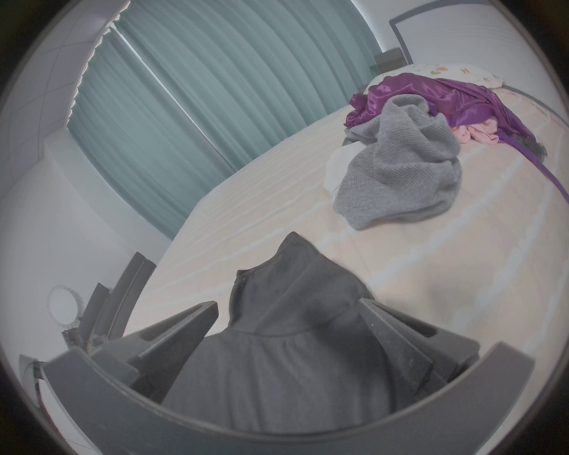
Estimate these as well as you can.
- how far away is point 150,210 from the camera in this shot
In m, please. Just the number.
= 1.76
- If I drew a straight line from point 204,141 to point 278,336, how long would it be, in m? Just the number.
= 1.59
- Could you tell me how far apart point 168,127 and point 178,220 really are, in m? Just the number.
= 1.23
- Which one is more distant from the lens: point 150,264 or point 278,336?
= point 150,264
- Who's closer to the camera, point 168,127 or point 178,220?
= point 168,127
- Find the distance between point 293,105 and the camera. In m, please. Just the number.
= 1.04
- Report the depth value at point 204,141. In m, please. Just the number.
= 1.22
